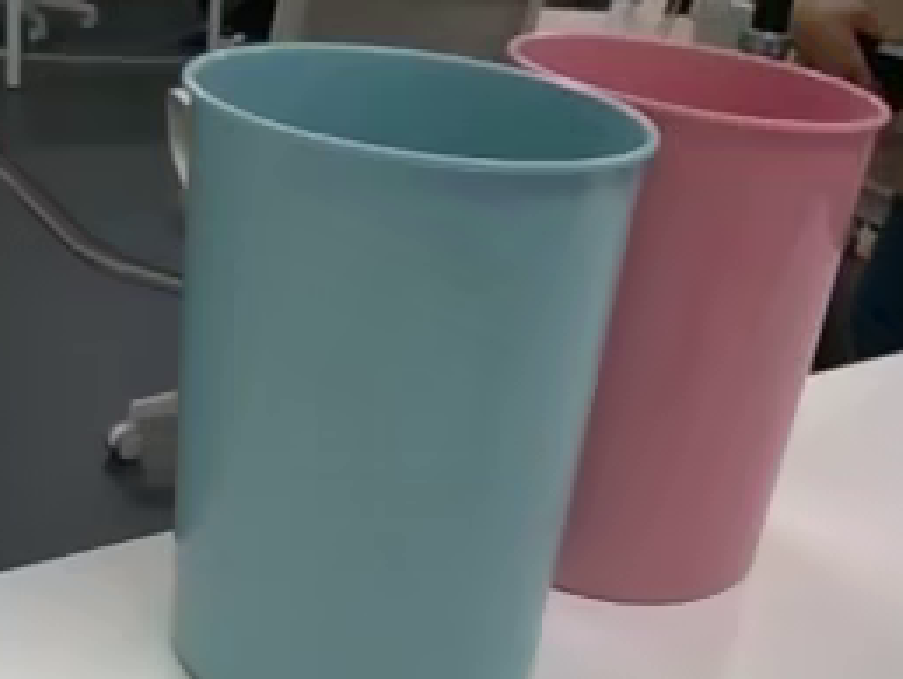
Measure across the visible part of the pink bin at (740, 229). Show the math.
True span ≈ 23.6 cm
Edges: (696, 49), (742, 575)
Apparent span = √((742 − 696)² + (575 − 49)²) = 528 px
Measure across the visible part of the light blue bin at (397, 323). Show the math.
True span ≈ 13.5 cm
Edges: (179, 389), (589, 399)
Apparent span = √((589 − 179)² + (399 − 389)²) = 410 px
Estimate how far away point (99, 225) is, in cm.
330.8
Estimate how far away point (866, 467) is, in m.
0.76
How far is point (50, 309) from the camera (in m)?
2.84
